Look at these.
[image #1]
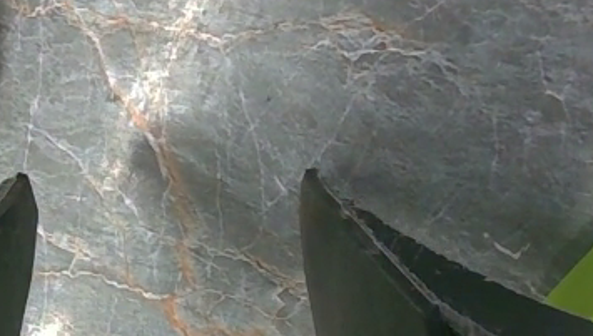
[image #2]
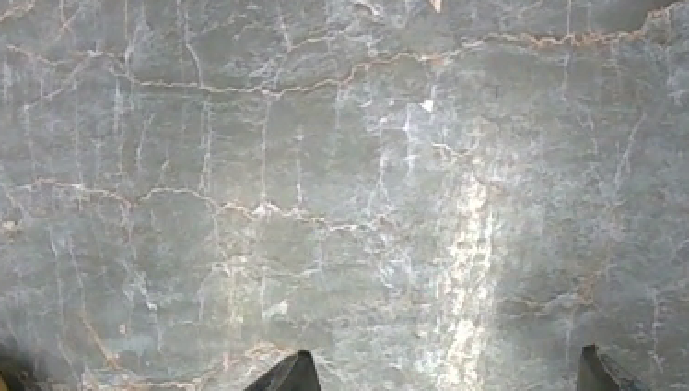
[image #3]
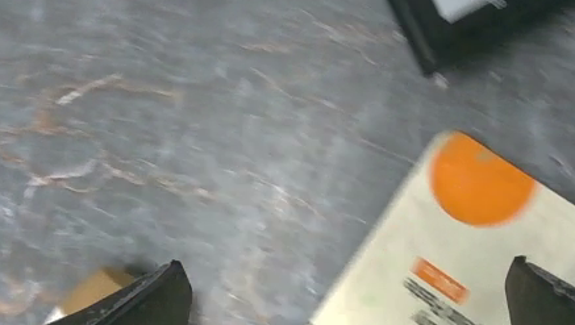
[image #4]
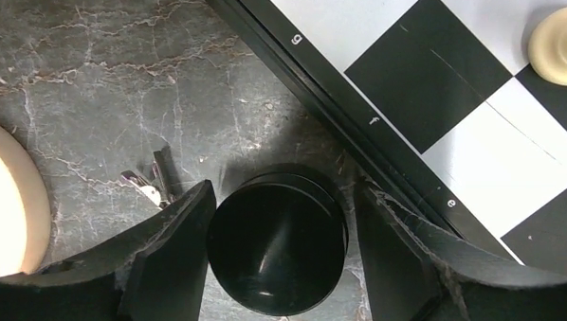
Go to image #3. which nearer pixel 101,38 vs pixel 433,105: Pixel 433,105.
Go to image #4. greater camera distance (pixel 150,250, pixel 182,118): Pixel 182,118.
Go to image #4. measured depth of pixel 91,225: 18.0 centimetres.
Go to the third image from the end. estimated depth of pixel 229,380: 22.9 centimetres.
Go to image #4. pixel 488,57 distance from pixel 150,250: 10.5 centimetres.
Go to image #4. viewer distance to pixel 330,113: 13.2 centimetres.
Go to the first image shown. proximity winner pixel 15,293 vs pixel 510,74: Pixel 15,293.
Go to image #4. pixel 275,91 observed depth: 15.4 centimetres.
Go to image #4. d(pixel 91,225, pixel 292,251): 10.0 centimetres.
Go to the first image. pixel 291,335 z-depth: 17.1 centimetres.
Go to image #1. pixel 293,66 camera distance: 15.7 centimetres.
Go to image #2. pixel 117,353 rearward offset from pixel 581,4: 7.7 centimetres.
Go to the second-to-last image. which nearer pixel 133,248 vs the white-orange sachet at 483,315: The white-orange sachet at 483,315.
